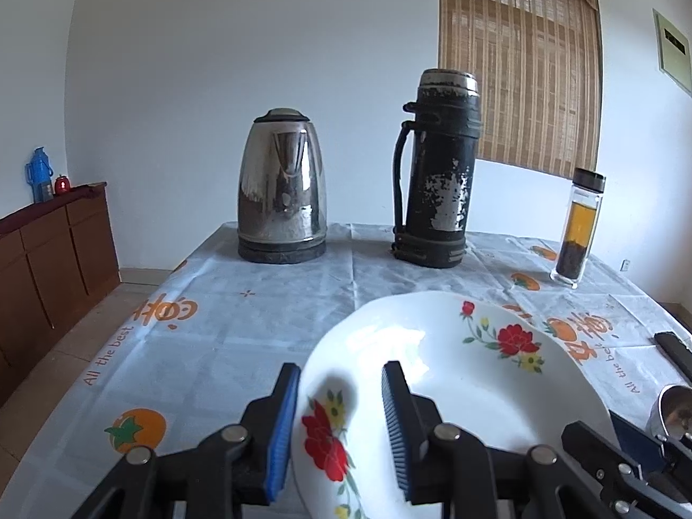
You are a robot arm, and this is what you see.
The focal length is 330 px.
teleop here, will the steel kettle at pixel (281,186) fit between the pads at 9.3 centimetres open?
no
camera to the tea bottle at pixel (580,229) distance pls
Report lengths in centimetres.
46.0 centimetres
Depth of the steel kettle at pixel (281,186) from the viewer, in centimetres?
47.9 centimetres
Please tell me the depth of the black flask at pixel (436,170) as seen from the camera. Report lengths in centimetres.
46.4 centimetres
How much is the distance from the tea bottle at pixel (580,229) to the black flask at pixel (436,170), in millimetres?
289 millimetres
